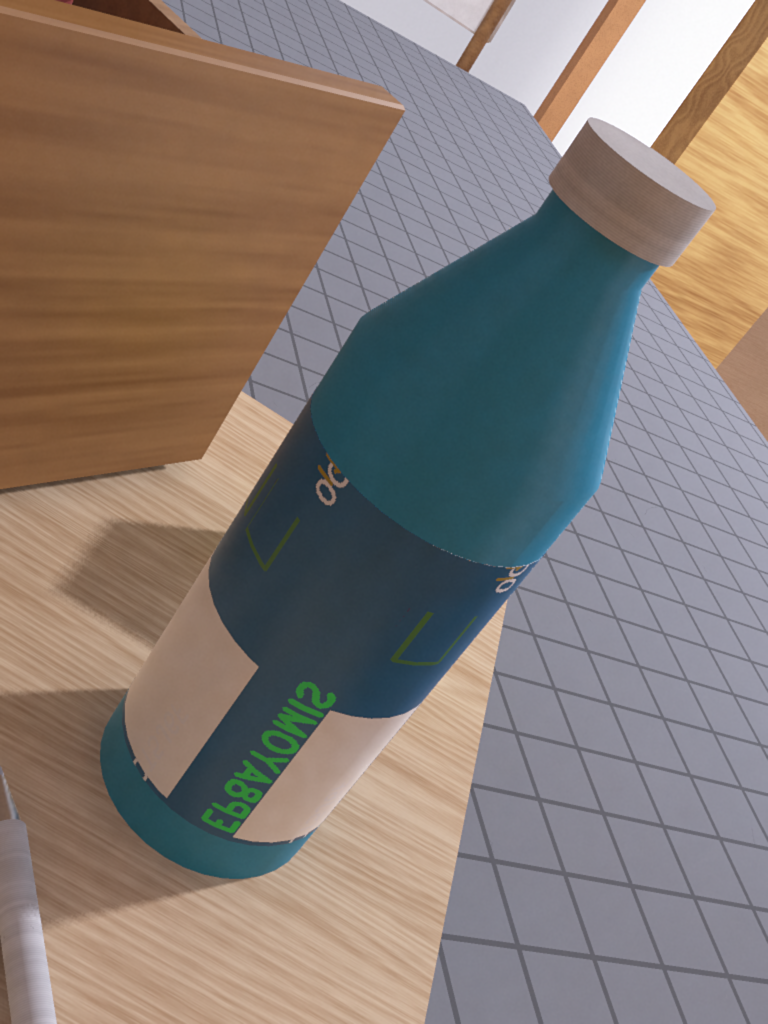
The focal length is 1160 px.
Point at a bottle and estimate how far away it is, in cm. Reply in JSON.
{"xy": [396, 518], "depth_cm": 23.3}
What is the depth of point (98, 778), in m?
0.30
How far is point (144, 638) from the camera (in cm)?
34.5
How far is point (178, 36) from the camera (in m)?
0.28
